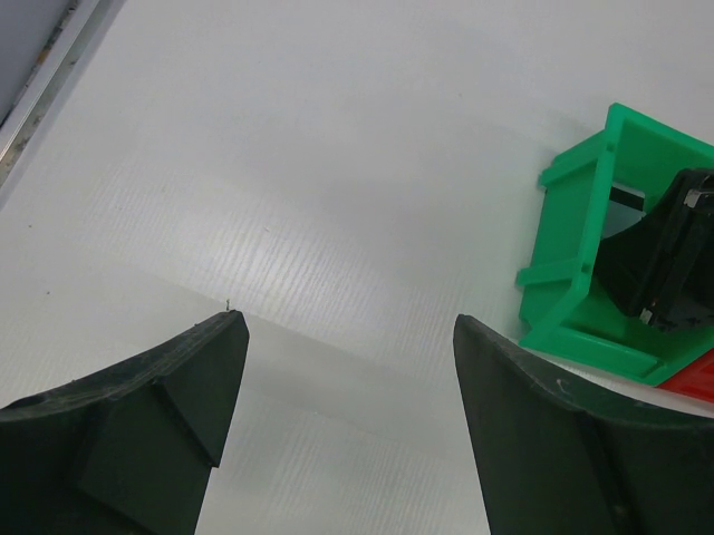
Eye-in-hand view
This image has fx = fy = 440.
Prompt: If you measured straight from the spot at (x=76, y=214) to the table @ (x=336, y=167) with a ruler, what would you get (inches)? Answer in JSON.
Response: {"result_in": 7.3}

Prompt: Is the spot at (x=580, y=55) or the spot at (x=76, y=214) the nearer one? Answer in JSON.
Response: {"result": "spot at (x=76, y=214)"}

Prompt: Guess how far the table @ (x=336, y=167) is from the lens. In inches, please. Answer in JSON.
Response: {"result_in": 13.3}

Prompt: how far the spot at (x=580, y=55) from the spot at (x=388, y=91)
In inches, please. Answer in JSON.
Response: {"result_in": 7.5}

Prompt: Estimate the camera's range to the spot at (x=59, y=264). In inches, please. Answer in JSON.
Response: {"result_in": 11.5}

